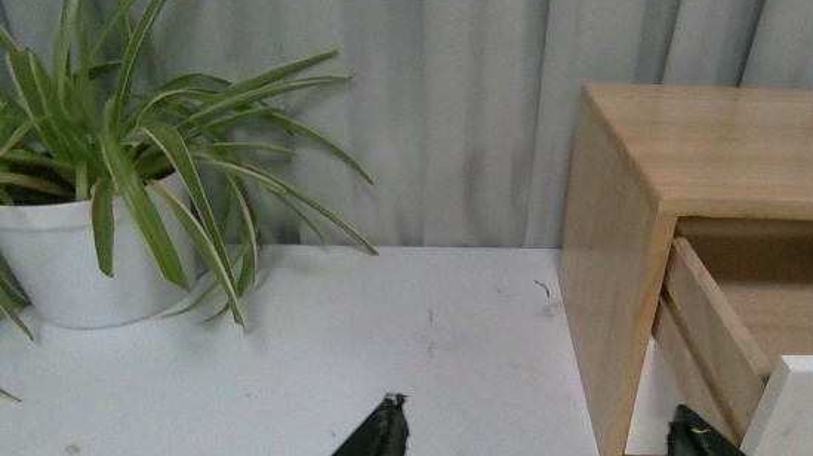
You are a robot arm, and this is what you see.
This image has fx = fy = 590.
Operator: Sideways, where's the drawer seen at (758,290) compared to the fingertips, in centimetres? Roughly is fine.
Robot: Estimate: 18cm to the right.
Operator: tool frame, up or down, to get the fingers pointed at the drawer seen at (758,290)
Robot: You'd move down.
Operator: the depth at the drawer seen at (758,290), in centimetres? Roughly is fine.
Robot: Maybe 39cm.
